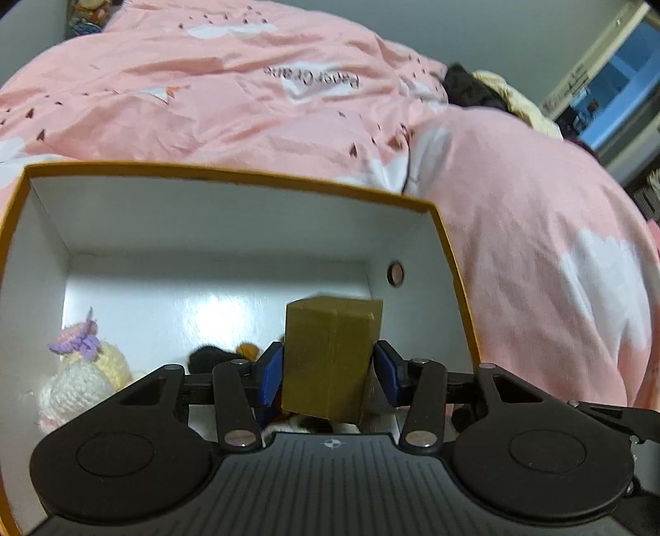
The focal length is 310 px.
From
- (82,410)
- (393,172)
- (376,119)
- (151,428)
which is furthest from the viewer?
(376,119)

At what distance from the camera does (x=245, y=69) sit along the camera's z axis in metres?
0.406

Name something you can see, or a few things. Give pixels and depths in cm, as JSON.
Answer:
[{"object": "big orange-edged box", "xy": [231, 175], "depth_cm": 16.8}, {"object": "knitted cream toy", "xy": [83, 379], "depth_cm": 11.5}, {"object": "pink quilt", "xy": [516, 231], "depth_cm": 19.6}]

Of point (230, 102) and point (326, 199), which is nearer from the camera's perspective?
point (326, 199)

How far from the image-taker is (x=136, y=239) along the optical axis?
203mm

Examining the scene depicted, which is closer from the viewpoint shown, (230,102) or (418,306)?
(418,306)

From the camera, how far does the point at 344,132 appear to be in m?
0.325

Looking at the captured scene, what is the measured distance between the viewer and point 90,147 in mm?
218

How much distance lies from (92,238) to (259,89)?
34.8cm

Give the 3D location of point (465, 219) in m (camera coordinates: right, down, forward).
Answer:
(0.108, -0.045, 0.228)

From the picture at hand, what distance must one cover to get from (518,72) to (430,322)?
2216 millimetres

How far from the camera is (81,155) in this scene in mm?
211

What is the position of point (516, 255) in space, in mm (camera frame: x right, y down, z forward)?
(133, -14, 193)

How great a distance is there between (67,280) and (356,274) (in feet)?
0.898

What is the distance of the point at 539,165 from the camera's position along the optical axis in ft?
0.689

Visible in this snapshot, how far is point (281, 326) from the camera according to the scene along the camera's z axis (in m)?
0.257

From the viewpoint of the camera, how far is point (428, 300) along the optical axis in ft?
0.768

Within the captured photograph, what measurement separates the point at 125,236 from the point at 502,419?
248mm
